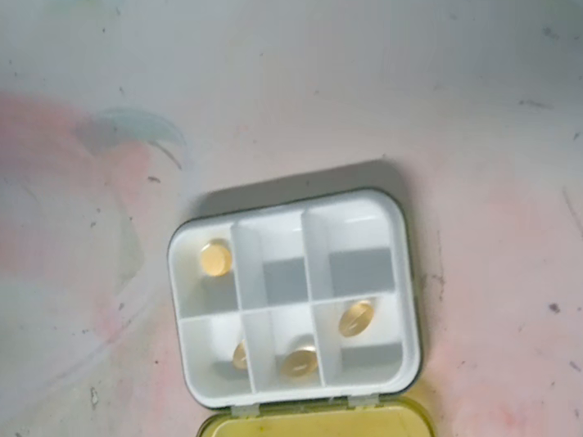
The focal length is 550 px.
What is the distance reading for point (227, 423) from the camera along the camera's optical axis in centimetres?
23.3

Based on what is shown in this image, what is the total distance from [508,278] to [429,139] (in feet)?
0.182

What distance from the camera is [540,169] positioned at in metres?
0.182

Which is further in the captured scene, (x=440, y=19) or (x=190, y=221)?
(x=190, y=221)

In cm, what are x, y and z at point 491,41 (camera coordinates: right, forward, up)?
(7.1, 19.2, 5.8)

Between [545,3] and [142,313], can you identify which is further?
[142,313]

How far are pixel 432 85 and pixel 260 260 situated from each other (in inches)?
3.55

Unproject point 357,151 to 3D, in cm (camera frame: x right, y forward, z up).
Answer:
(2.6, 21.4, 2.3)

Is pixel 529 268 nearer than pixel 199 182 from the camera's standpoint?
Yes

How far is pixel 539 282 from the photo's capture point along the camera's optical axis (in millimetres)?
181

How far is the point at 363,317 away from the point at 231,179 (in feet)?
0.253

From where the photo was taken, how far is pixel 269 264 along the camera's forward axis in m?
0.223

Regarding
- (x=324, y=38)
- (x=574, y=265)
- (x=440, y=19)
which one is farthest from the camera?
(x=324, y=38)

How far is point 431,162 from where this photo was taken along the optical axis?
0.200 metres

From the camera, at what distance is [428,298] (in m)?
0.199

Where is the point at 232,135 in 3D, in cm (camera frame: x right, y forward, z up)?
(-2.1, 23.8, 3.0)

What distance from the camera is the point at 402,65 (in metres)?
0.207

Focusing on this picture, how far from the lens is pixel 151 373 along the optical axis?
252 millimetres

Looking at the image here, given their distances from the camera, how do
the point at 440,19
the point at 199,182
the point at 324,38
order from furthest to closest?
the point at 199,182
the point at 324,38
the point at 440,19

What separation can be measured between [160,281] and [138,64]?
85 mm

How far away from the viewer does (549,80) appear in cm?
18.3

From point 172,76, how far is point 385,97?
92mm

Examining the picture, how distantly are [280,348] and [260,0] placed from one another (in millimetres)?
127
